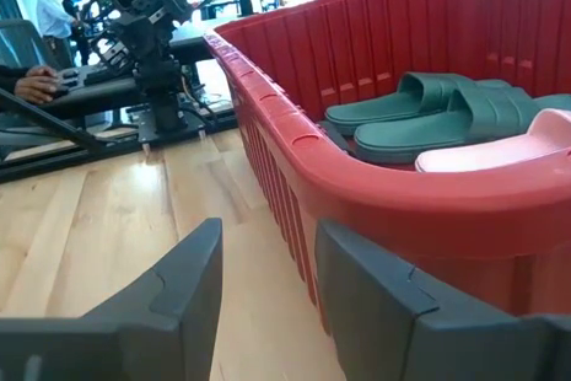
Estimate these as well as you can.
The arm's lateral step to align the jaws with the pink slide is 11.9 inches right.
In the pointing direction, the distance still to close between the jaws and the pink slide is 10.7 inches.
